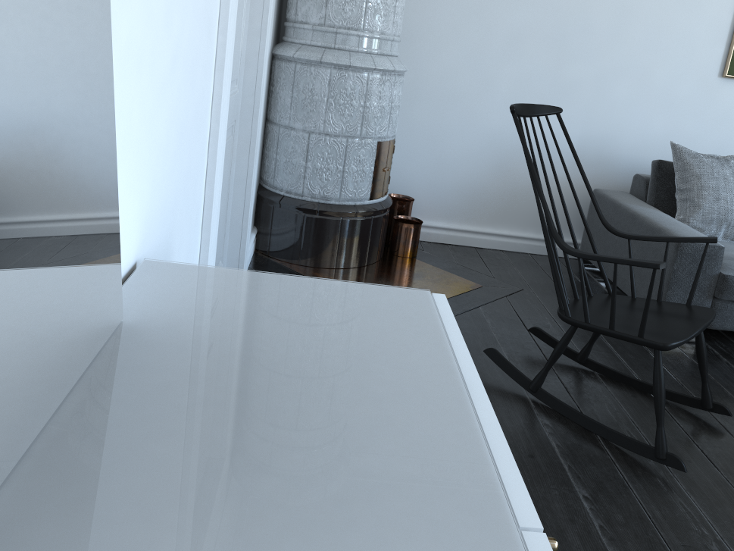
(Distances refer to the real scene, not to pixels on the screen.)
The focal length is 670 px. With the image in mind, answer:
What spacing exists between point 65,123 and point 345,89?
254cm

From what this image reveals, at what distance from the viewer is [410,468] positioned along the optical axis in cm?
936

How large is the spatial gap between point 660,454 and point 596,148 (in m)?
2.31

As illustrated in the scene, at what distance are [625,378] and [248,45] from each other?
2.00m

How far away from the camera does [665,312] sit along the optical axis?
2.39 m

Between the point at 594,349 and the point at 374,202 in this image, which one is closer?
the point at 594,349

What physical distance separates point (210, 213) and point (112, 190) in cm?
97

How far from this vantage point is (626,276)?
11.3 ft

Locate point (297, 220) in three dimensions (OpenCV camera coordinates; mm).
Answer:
(-349, -274, 3332)

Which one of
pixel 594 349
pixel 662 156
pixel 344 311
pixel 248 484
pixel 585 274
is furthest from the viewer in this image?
pixel 344 311

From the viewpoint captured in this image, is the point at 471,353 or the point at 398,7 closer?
the point at 471,353

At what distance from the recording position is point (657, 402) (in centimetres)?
212

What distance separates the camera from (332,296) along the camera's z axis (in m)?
10.2

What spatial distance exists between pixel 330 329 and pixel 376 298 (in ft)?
2.66

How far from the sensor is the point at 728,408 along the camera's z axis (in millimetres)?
2467

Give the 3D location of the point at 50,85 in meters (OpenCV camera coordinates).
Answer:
(-0.32, -0.19, 0.65)

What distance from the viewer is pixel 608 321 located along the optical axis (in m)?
2.28

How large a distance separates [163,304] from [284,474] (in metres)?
2.97

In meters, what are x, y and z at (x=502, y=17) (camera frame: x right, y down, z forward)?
(0.78, -1.47, 3.67)

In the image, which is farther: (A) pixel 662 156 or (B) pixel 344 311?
(B) pixel 344 311

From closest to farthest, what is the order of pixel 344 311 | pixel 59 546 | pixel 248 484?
pixel 59 546 → pixel 248 484 → pixel 344 311

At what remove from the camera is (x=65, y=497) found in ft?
28.8

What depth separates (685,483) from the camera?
2107 millimetres
